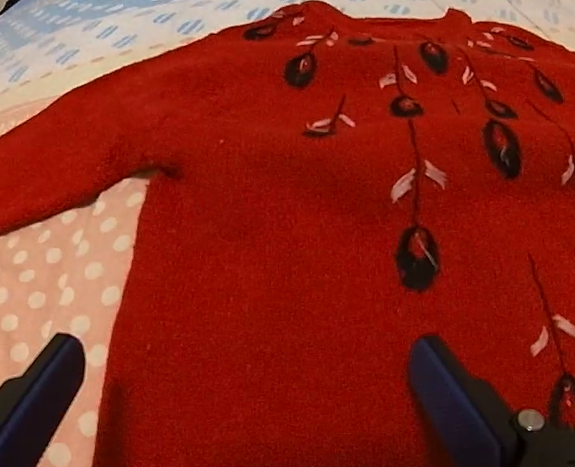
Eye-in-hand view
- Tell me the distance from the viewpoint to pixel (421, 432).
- About 10.5 centimeters
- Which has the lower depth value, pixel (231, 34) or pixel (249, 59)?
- Pixel (249, 59)
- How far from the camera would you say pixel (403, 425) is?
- About 10.7 centimeters
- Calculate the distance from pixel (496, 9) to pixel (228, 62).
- About 33.4 centimeters
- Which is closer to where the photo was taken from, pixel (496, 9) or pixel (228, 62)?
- Pixel (228, 62)
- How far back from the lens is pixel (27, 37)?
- About 48.1 centimeters
